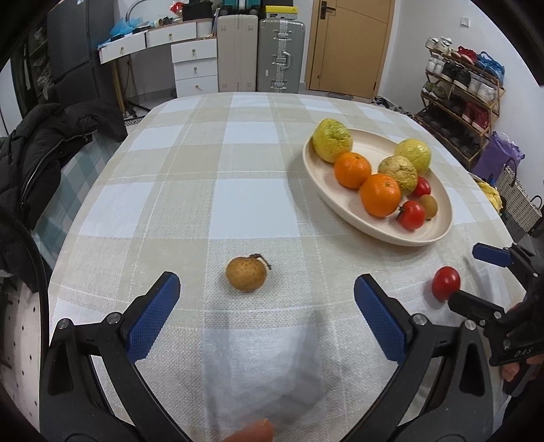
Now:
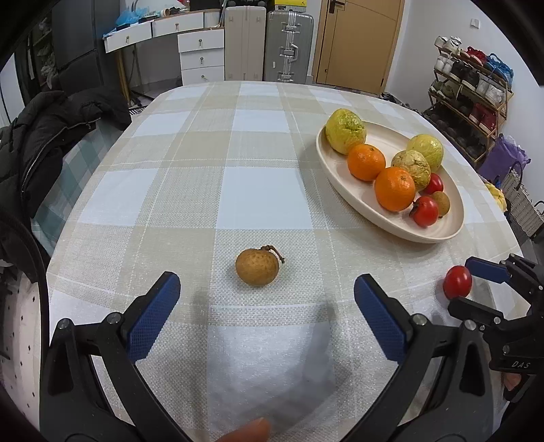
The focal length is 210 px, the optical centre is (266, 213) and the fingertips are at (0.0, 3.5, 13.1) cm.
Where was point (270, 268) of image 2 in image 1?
[258, 274]
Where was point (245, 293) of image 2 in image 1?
[236, 298]
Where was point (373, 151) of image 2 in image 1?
[358, 159]
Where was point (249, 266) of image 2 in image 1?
[238, 273]
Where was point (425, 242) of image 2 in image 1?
[411, 245]
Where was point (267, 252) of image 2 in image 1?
[255, 260]
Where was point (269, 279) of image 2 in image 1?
[257, 285]
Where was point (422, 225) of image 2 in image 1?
[409, 228]
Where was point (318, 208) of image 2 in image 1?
[305, 217]
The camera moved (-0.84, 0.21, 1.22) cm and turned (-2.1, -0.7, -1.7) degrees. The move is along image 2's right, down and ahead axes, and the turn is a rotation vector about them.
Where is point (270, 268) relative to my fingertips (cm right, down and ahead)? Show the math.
Match in image 1: (258, 274)
Lens distortion: too large to triangulate
Depth by eye ≈ 14.0 cm
Right of the camera = (x - centre x) · depth / focal length = (270 - 266) · 14.0 / 210 = 0.3 cm
Down from the camera = (y - centre y) · depth / focal length = (268 - 213) · 14.0 / 210 = 3.7 cm
Offset = (right, down, depth) - fingertips = (0.3, 3.7, 14.0) - (0.0, 3.5, 13.1) = (0.3, 0.2, 0.9) cm
Between the fingers? maybe
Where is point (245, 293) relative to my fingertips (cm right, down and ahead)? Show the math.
Match in image 1: (236, 298)
Lens distortion: small
Without the rotation = (236, 298) rotated by (2.1, 0.7, 1.7) degrees = (237, 288)
Shift in x = 237 - 245 = -8 px, too small to triangulate
Depth by eye ≈ 15.0 cm
Right of the camera ≈ -1.6 cm
Down from the camera ≈ 6.0 cm
Offset = (right, down, depth) - fingertips = (-1.6, 6.0, 15.0) - (0.0, 3.5, 13.1) = (-1.6, 2.5, 1.9) cm
Between the fingers? no
